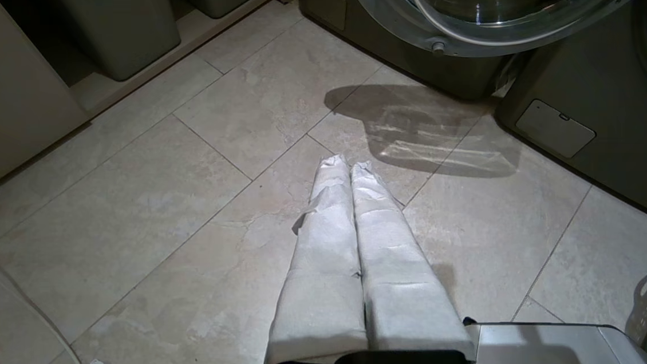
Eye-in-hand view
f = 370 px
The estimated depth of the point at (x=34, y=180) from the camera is 965 millimeters.
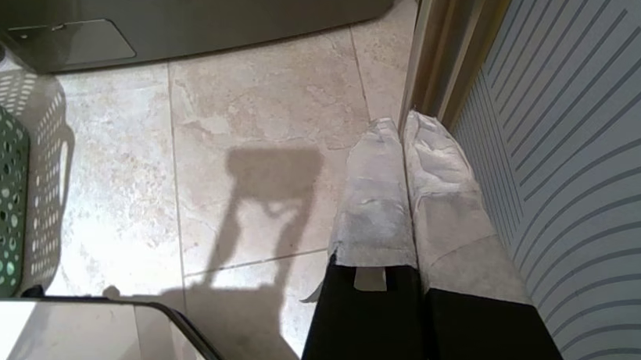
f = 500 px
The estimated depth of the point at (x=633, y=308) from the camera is 234 millimeters.
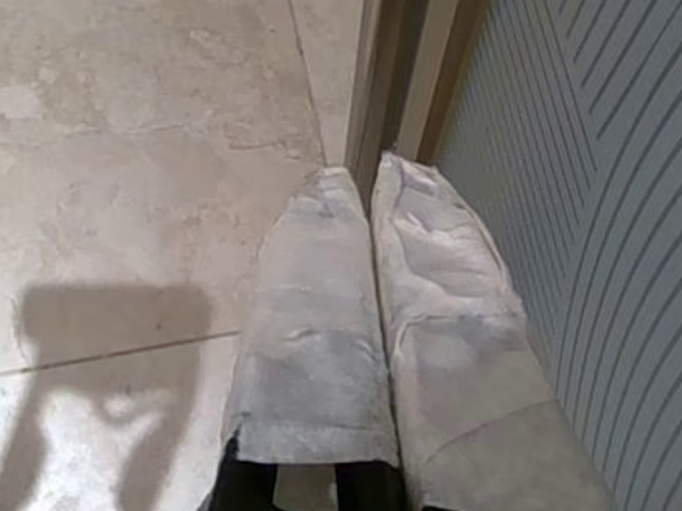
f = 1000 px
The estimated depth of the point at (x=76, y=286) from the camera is 830 millimeters.
